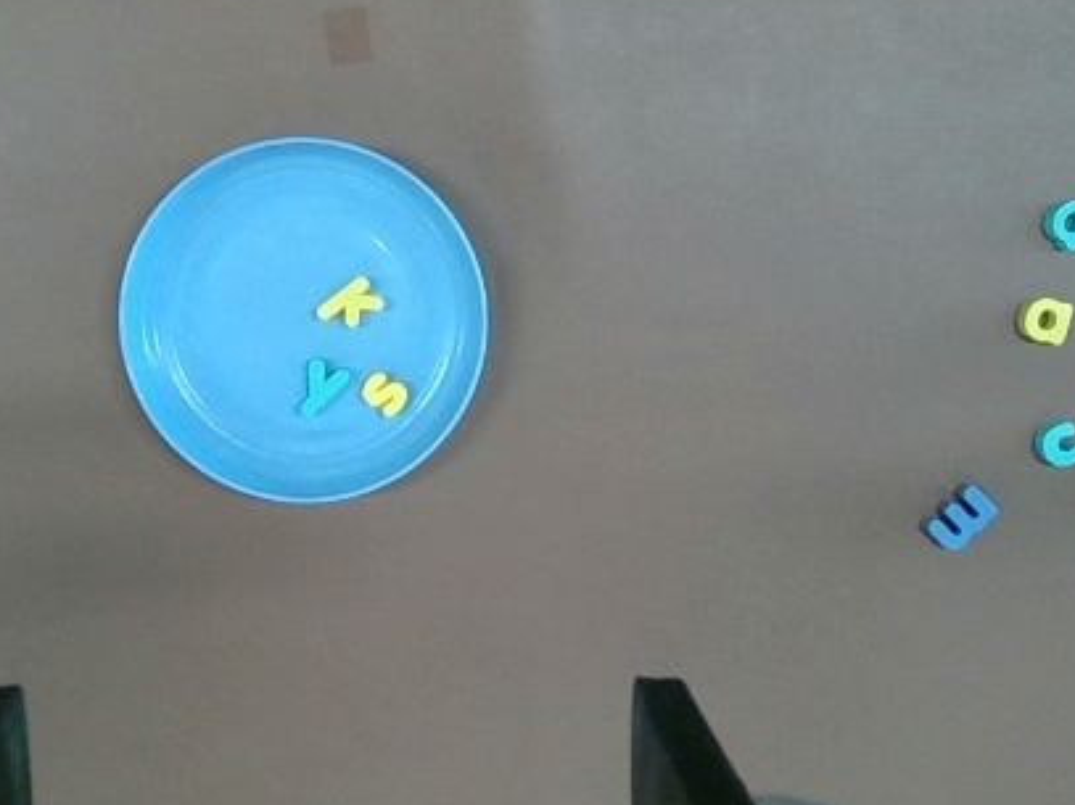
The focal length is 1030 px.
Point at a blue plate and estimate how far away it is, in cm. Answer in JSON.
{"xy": [241, 257], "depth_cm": 56.3}
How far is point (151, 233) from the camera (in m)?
0.545
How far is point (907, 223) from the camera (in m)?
0.567
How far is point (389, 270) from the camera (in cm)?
56.4
